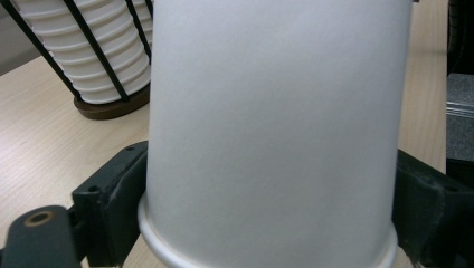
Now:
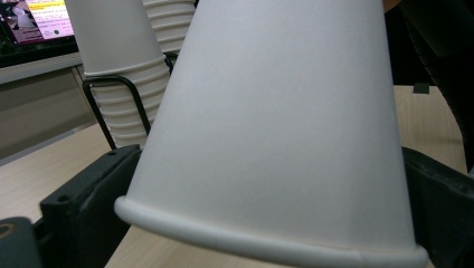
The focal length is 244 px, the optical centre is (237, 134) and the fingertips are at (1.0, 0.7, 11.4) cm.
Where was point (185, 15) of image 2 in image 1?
out of view
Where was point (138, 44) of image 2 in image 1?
out of view
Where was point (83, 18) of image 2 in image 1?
out of view
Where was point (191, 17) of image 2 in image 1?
out of view
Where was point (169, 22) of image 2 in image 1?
out of view
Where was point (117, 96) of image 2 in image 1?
[60, 26]
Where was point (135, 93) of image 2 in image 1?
[82, 22]
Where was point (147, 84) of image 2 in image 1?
[94, 10]
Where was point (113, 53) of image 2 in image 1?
out of view
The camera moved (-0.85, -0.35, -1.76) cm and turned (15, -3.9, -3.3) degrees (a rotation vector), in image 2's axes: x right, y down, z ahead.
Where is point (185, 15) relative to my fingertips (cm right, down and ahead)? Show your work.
Match in image 1: out of view, so can't triangulate
Estimated depth ≈ 30.8 cm
Right of the camera ≈ -6.6 cm
Down from the camera ≈ -15.2 cm
Offset = (right, down, depth) - fingertips = (-6.6, -15.2, 30.8) - (1.0, 0.7, 11.4) = (-7.6, -15.9, 19.4) cm
Would the fingertips close on that exact spot? no
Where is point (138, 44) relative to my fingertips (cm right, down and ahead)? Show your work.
Match in image 1: out of view, so can't triangulate
Estimated depth ≈ 24.1 cm
Right of the camera ≈ -9.9 cm
Down from the camera ≈ -9.0 cm
Offset = (right, down, depth) - fingertips = (-9.9, -9.0, 24.1) - (1.0, 0.7, 11.4) = (-10.9, -9.7, 12.7) cm
Would the fingertips close on that exact spot? no
